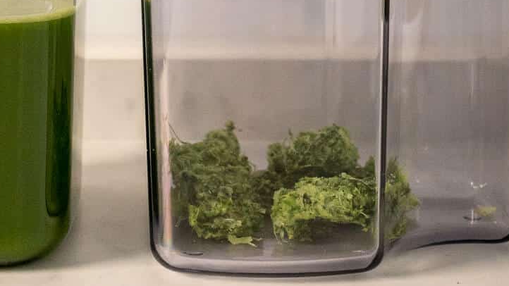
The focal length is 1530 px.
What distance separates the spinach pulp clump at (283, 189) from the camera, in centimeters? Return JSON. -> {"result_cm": 44.5}
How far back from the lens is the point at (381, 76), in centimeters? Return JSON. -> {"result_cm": 45.0}
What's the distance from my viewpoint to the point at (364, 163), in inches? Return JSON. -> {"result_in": 17.7}
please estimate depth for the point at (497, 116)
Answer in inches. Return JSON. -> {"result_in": 18.5}
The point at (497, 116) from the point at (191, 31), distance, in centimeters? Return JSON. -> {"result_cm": 10.1}
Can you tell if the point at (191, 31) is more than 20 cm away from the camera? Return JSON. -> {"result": true}
